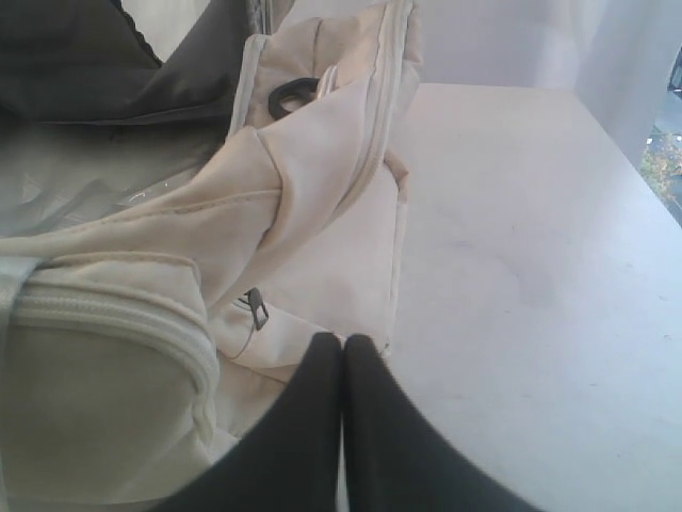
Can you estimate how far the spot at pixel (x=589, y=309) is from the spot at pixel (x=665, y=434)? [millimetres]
93 mm
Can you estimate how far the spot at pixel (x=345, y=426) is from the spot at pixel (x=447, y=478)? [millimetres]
32 mm
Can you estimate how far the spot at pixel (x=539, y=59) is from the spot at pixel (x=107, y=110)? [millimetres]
590 mm
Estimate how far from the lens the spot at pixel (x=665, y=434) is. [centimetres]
29.2 cm
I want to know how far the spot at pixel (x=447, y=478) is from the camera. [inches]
2.6 in
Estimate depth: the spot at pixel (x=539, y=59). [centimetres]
72.6 cm
